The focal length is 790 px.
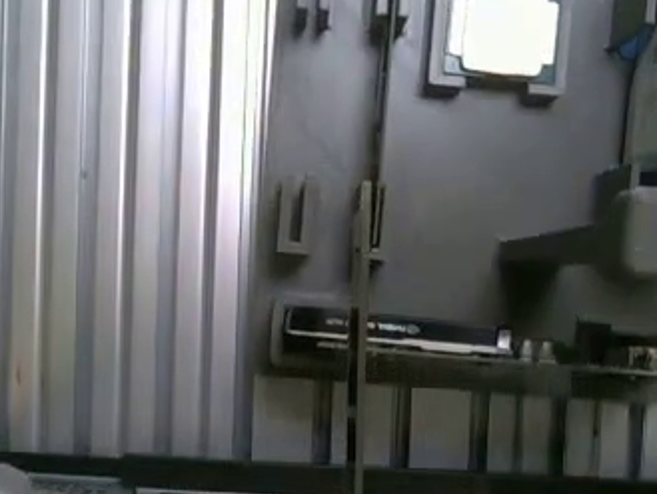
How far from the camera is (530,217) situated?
1.285 feet

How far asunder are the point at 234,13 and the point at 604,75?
0.18 m

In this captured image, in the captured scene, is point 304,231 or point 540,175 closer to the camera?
point 304,231

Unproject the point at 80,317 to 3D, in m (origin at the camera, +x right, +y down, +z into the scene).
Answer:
(-0.121, 0.034, 0.377)

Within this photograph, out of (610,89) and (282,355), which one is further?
(610,89)

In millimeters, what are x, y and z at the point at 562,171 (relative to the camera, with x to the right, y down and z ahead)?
(113, -36, 395)

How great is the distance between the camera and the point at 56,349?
375mm

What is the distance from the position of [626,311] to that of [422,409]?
11.1 cm

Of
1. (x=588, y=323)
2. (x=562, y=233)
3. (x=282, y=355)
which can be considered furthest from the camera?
(x=588, y=323)

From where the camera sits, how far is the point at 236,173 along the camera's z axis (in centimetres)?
38.9

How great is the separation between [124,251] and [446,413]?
7.02 inches

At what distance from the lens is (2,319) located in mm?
374

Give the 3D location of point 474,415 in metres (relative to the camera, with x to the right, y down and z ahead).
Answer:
(0.073, 0.085, 0.392)

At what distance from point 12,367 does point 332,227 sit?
0.558 feet

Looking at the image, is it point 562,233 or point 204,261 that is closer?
point 562,233

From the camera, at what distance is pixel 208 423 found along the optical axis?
14.89 inches

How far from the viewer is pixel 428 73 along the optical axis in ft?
1.26

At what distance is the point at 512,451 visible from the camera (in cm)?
39.3

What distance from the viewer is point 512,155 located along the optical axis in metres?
0.39

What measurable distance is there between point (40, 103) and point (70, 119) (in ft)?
0.06

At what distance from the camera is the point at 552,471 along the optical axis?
0.39 meters

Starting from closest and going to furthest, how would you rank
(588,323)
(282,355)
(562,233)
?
1. (562,233)
2. (282,355)
3. (588,323)
